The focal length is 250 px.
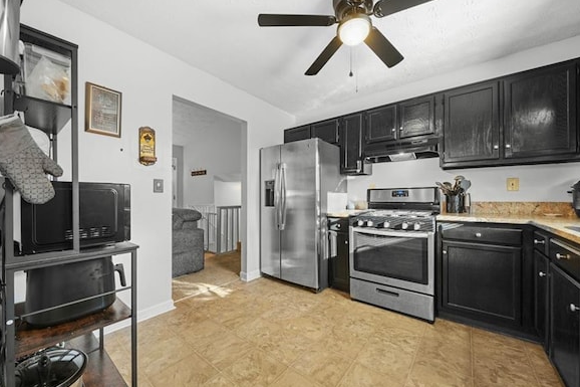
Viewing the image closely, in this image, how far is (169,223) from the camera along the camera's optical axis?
242 centimetres

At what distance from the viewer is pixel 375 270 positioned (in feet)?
8.06

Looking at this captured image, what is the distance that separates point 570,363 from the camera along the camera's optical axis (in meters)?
1.23

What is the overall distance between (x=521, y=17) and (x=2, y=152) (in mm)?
3161

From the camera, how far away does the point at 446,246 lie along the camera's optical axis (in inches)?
83.3

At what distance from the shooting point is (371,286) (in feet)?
8.12

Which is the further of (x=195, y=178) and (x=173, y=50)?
(x=195, y=178)

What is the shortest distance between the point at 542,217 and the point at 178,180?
6898mm

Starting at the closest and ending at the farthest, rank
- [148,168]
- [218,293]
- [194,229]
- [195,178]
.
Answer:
[148,168]
[218,293]
[194,229]
[195,178]

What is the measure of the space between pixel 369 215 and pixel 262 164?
1607 mm

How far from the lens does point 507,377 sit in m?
1.45

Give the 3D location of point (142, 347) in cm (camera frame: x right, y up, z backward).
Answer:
(-107, -112, -180)

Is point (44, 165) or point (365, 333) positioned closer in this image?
point (44, 165)

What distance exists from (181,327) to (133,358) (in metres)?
0.97

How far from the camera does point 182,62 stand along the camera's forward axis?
2575 millimetres

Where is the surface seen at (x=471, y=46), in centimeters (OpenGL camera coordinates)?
(167, 134, -223)

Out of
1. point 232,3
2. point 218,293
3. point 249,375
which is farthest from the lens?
point 218,293

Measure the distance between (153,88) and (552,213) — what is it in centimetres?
383

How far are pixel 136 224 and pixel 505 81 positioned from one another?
3.54 meters

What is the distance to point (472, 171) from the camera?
101 inches

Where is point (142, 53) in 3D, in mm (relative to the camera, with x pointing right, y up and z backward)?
(-1339, 1270, -2274)

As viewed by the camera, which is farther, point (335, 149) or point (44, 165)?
point (335, 149)

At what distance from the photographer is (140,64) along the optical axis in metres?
2.26
